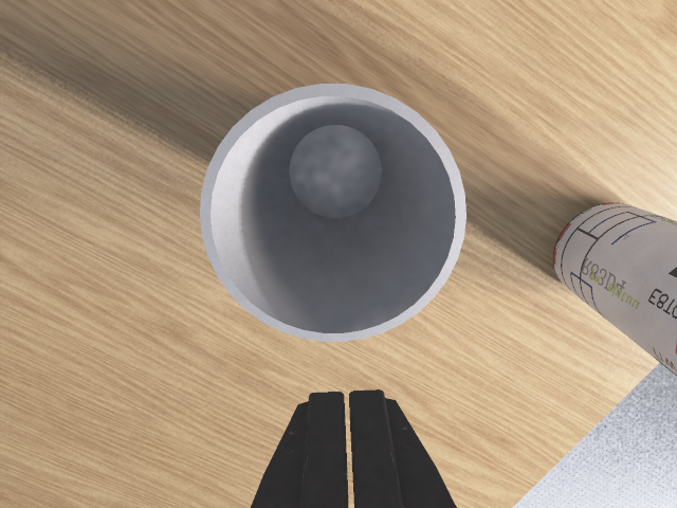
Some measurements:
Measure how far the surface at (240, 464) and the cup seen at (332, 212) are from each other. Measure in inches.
7.2in
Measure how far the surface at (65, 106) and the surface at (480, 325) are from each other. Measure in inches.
9.7in
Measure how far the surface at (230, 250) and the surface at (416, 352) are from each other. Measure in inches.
6.2in
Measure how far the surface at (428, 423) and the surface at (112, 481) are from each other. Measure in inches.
8.5in
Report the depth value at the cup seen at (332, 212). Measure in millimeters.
219mm
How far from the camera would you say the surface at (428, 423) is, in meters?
0.269m
